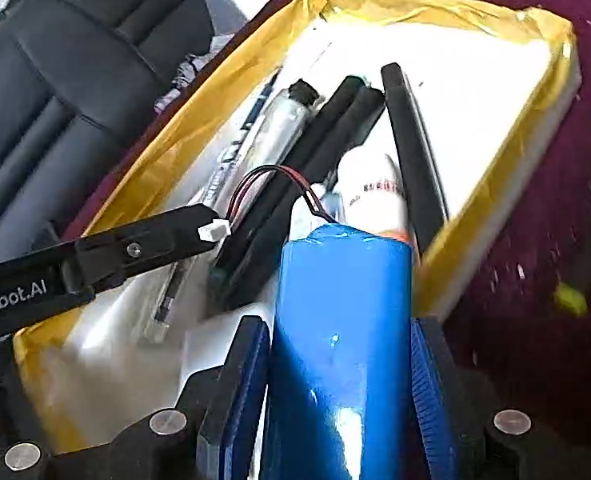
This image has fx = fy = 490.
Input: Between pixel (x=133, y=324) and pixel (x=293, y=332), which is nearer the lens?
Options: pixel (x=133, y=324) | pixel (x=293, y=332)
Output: pixel (x=293, y=332)
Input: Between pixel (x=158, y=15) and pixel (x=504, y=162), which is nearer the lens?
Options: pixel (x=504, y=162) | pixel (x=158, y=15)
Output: pixel (x=504, y=162)
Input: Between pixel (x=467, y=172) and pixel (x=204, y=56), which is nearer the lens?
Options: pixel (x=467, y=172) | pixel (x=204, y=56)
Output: pixel (x=467, y=172)
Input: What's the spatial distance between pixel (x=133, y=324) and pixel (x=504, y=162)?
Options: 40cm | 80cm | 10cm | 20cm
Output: 20cm
